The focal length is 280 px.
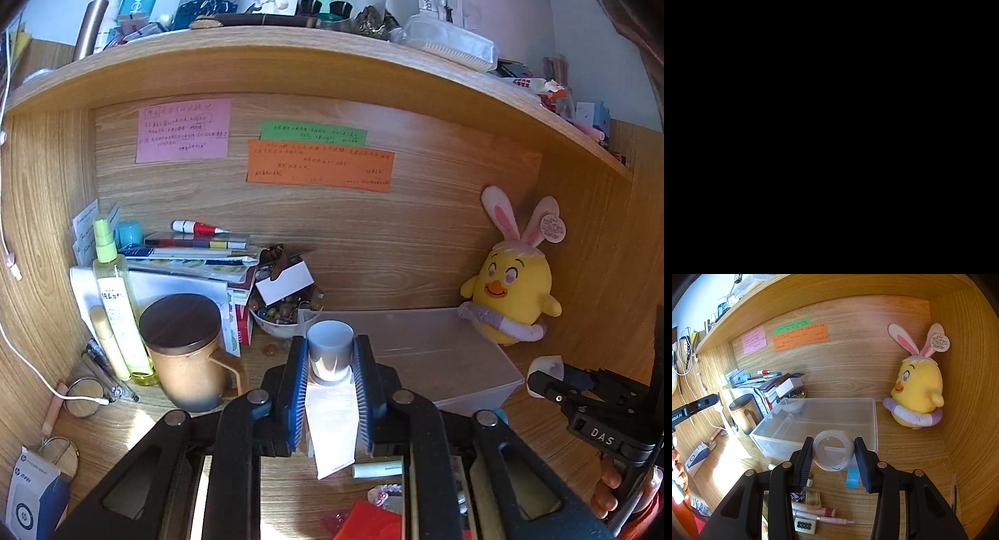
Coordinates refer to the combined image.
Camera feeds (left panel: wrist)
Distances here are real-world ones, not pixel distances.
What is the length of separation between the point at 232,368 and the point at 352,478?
16.3cm

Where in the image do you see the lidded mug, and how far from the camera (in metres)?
(189, 353), 0.217 metres

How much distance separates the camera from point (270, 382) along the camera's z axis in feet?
0.279

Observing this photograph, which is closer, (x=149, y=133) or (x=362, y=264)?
(x=149, y=133)

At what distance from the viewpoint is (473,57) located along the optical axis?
124mm

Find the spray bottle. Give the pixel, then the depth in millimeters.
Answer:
[117, 304], 219 millimeters

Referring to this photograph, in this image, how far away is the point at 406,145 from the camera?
0.367 meters

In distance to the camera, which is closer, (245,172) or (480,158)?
(245,172)

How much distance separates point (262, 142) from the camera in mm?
339

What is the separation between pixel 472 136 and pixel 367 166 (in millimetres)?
189

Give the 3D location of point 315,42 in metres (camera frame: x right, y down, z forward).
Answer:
(-0.010, -0.136, 0.123)

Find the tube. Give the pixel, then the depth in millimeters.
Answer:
(332, 388), 115 millimeters

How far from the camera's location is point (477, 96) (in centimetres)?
16.1

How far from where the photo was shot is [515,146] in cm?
37.9

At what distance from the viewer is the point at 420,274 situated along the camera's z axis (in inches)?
18.77

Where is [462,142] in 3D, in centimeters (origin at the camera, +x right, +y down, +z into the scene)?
(21.1, -20.6, 37.2)

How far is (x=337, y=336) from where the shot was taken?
11.9 centimetres

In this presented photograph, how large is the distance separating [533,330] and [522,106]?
0.333m

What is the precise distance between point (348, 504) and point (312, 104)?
0.465 m

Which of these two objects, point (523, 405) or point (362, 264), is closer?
point (523, 405)
